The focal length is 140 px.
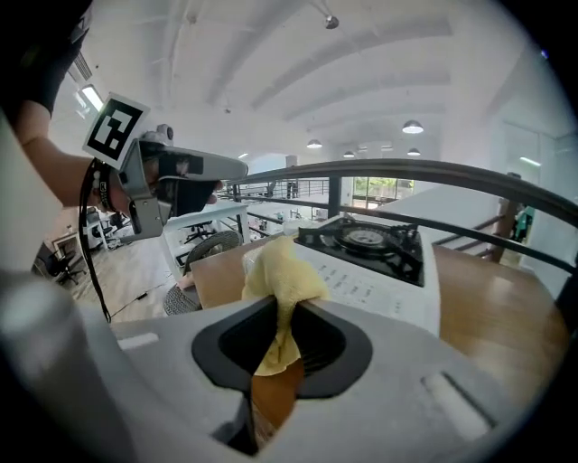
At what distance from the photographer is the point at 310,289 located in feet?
0.318

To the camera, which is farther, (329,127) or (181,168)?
(329,127)

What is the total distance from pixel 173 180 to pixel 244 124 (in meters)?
5.486

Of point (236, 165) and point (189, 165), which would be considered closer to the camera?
point (189, 165)

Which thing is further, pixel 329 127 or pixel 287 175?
pixel 329 127

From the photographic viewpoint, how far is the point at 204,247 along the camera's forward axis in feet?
2.782

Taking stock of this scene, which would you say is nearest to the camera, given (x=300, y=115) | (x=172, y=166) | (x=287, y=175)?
(x=172, y=166)

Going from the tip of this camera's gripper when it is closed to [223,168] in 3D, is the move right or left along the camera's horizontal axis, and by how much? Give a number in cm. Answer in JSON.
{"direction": "left", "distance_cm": 6.8}

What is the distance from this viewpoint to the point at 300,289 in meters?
0.096

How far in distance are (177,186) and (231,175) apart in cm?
7.6

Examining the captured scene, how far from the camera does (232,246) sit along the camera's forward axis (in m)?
0.773

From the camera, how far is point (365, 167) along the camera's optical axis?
20.36 inches

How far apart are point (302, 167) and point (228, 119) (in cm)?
487.9

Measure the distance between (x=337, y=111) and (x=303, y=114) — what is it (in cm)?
115.6

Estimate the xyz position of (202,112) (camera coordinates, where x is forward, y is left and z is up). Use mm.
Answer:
(3169, 2661, 3693)

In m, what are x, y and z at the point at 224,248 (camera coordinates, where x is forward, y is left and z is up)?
(0.816, 0.390, -0.127)

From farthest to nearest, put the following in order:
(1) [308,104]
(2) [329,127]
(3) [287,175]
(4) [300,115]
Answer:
(2) [329,127], (4) [300,115], (1) [308,104], (3) [287,175]

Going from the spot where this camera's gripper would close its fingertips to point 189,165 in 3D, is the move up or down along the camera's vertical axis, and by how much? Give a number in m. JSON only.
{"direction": "up", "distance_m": 0.121}

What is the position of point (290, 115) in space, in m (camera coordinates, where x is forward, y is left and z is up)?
(4.050, -0.153, 4.015)

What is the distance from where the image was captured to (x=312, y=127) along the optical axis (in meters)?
4.677

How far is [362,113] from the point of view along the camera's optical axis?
3.414 metres

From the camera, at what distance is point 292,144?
16.979 feet

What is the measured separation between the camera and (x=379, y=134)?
4149 millimetres

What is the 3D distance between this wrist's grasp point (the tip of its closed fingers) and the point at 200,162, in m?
0.153

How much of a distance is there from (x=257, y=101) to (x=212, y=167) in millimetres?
5061

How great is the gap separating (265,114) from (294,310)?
5.677 meters

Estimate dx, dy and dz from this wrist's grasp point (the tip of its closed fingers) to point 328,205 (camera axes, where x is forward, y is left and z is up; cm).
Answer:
(64.1, -24.5, 18.0)
